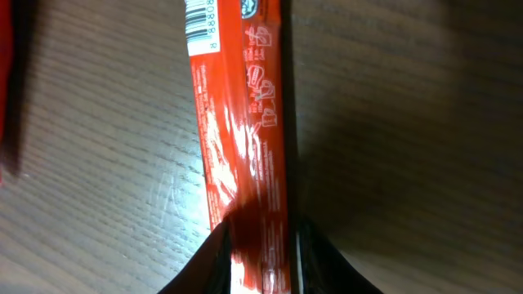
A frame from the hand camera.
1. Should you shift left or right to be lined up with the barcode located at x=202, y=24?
Left
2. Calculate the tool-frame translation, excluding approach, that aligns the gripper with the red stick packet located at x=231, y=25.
Left by 1 centimetre / up by 7 centimetres
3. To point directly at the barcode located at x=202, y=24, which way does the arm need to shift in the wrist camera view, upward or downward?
Up
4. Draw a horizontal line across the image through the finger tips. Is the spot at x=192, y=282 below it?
Yes
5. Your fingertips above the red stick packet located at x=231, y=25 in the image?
No
